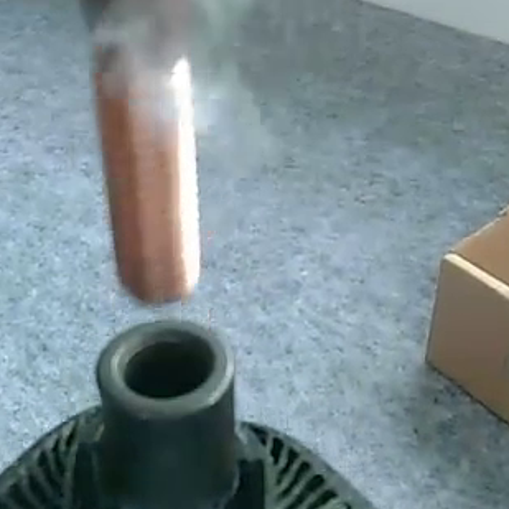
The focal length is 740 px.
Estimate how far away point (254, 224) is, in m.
0.357
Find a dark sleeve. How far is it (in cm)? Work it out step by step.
Pixel: (163, 432)
Edges: (107, 445), (237, 439)
Apparent size = sqrt((237 - 107)**2 + (445 - 439)**2) = 130 px
Real size ~ 1.8 cm
Depth = focal length * real size / apparent size = 740 * 1.8 / 130 = 10.2 cm
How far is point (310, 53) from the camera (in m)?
0.509
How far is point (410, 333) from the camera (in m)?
0.294
